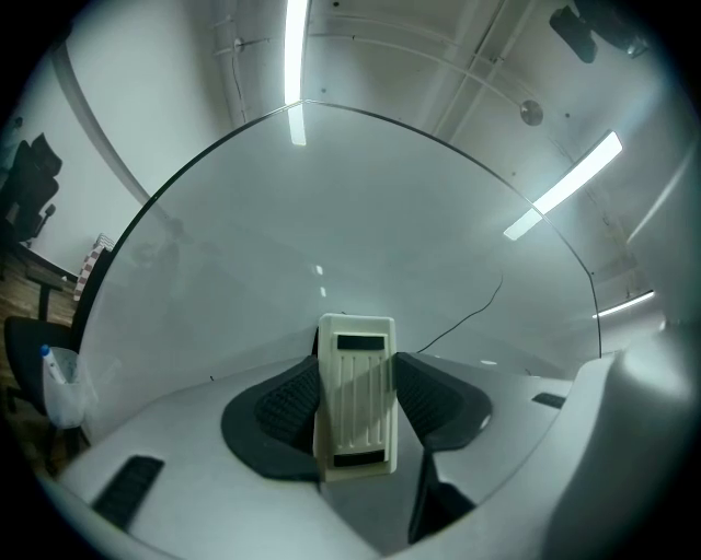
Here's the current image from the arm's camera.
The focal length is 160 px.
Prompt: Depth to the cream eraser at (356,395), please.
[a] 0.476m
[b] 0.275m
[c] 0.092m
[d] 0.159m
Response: c

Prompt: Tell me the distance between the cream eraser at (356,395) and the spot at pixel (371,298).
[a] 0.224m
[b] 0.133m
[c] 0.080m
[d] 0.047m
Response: c

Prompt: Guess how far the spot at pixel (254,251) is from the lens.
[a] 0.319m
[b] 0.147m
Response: b

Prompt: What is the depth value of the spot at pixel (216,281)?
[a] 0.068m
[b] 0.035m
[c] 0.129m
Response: c

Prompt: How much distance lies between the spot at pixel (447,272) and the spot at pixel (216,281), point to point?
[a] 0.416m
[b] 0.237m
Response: b

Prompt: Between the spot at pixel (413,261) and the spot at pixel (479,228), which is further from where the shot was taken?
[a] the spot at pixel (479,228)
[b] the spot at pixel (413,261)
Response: a

